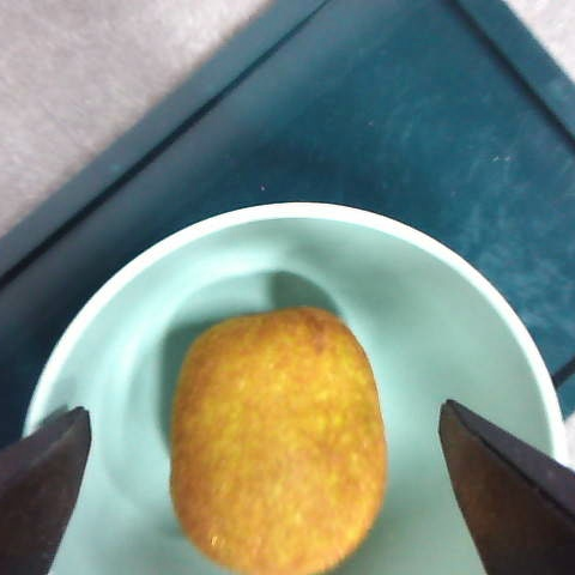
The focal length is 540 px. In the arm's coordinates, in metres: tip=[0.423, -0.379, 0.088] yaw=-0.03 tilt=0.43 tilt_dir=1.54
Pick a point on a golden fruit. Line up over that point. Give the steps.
Golden fruit: at (278, 437)
Where the gripper would land: (272, 413)
Error right in the image: about 0.002 m
Error up in the image: about -0.006 m
Image right, in the arm's axes = (cos(yaw), sin(yaw)) = (cos(-0.03), sin(-0.03)) = (1.000, -0.030)
Image up, in the arm's axes = (-sin(yaw), cos(yaw)) = (0.030, 1.000)
Move = error right * image right + error up * image up = 0.002 * (1.000, -0.030) + (-0.006) * (0.030, 1.000) = (0.002, -0.006) m
Goal = tip + move = (0.423, -0.379) + (0.002, -0.006) = (0.425, -0.385) m
Length of the move = sqrt(0.002^2 + (-0.006)^2) = 0.006 m
Lined up before the move (within 0.02 m)? 0.006 < 0.02, so yes
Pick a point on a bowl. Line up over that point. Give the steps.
Bowl: at (440, 312)
Where the gripper would land: (272, 413)
Error right in the image: about 0.046 m
Error up in the image: about 0.024 m
Image right, in the arm's axes = (cos(yaw), sin(yaw)) = (cos(-0.03), sin(-0.03)) = (1.000, -0.030)
Image up, in the arm's axes = (-sin(yaw), cos(yaw)) = (0.030, 1.000)
Move = error right * image right + error up * image up = 0.046 * (1.000, -0.030) + 0.024 * (0.030, 1.000) = (0.047, 0.023) m
Goal = tip + move = (0.423, -0.379) + (0.047, 0.023) = (0.470, -0.356) m
Length of the move = sqrt(0.047^2 + 0.023^2) = 0.052 m
Lined up before the move (within 0.02 m)? 0.052 >= 0.02, so no
